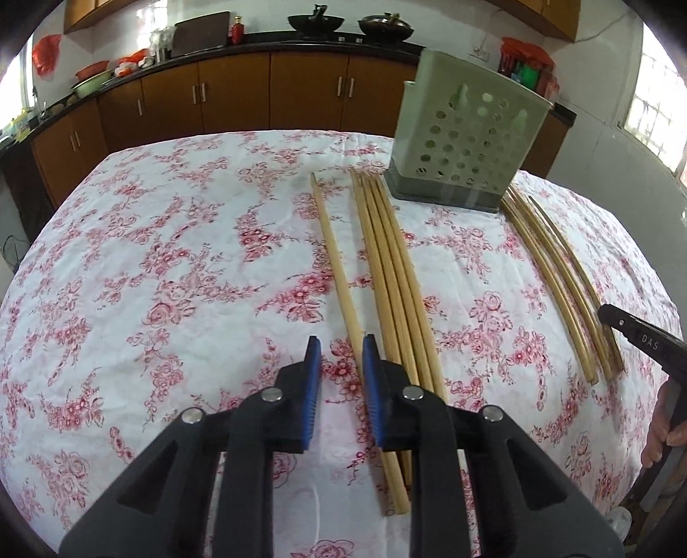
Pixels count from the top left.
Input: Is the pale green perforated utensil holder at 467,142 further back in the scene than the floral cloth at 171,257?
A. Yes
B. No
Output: A.
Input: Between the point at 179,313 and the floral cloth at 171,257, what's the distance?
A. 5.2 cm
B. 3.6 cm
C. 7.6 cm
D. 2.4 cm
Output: A.
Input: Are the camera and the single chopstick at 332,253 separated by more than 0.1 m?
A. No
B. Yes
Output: B.
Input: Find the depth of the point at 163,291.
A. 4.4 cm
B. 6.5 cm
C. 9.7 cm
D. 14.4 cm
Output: D.
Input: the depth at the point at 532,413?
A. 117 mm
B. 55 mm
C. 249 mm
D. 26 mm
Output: A.
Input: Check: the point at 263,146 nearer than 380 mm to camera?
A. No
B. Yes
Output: B.
